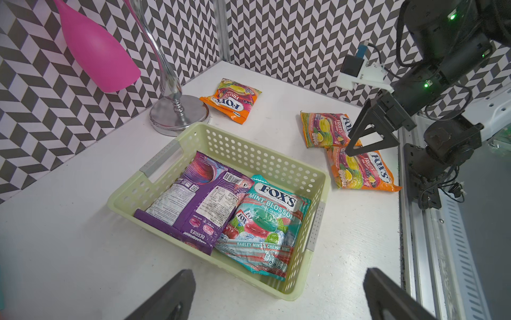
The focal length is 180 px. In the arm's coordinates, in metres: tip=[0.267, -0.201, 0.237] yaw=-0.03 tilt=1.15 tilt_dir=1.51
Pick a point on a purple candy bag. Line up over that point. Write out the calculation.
Purple candy bag: at (190, 212)
Where the gripper would land: (257, 305)
Error right in the image ~ -0.119 m
Error up in the image ~ 0.115 m
Image right, in the arm's axes = (cos(yaw), sin(yaw)) = (cos(-0.03), sin(-0.03)) = (1.000, -0.030)
Image up, in the arm's axes = (-sin(yaw), cos(yaw)) = (0.030, 1.000)
Move = error right * image right + error up * image up = -0.119 * (1.000, -0.030) + 0.115 * (0.030, 1.000) = (-0.116, 0.119) m
Goal = tip + move = (0.267, -0.201) + (-0.116, 0.119) = (0.151, -0.082) m
Length of the move = sqrt((-0.116)**2 + 0.119**2) = 0.166 m
Lined up already (within 0.02 m)? 0.166 >= 0.02, so no
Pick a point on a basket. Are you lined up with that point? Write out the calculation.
Basket: at (247, 157)
Where the gripper would land: (257, 305)
Error right in the image ~ -0.031 m
Error up in the image ~ 0.244 m
Image right, in the arm's axes = (cos(yaw), sin(yaw)) = (cos(-0.03), sin(-0.03)) = (1.000, -0.030)
Image up, in the arm's axes = (-sin(yaw), cos(yaw)) = (0.030, 1.000)
Move = error right * image right + error up * image up = -0.031 * (1.000, -0.030) + 0.244 * (0.030, 1.000) = (-0.024, 0.245) m
Goal = tip + move = (0.267, -0.201) + (-0.024, 0.245) = (0.243, 0.044) m
Length of the move = sqrt((-0.024)**2 + 0.245**2) = 0.246 m
Lined up (within 0.02 m)? 0.246 >= 0.02, so no
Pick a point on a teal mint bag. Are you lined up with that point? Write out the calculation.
Teal mint bag: at (258, 238)
Where the gripper would land: (257, 305)
Error right in the image ~ -0.003 m
Error up in the image ~ 0.088 m
Image right, in the arm's axes = (cos(yaw), sin(yaw)) = (cos(-0.03), sin(-0.03)) = (1.000, -0.030)
Image up, in the arm's axes = (-sin(yaw), cos(yaw)) = (0.030, 1.000)
Move = error right * image right + error up * image up = -0.003 * (1.000, -0.030) + 0.088 * (0.030, 1.000) = (0.000, 0.088) m
Goal = tip + move = (0.267, -0.201) + (0.000, 0.088) = (0.267, -0.113) m
Length of the move = sqrt(0.000**2 + 0.088**2) = 0.088 m
Lined up (within 0.02 m)? 0.088 >= 0.02, so no
